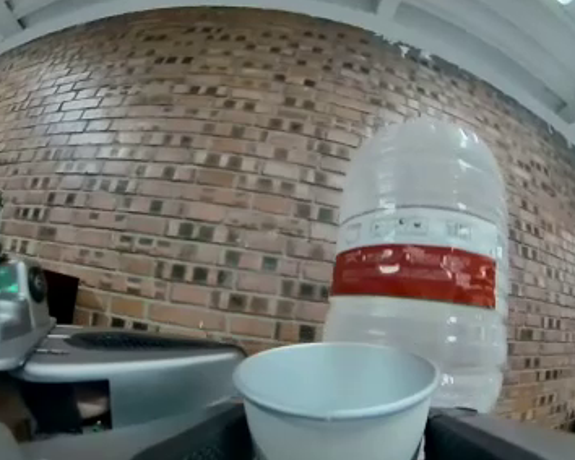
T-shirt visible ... no
paper cup in frame ... yes
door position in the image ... can't see any door
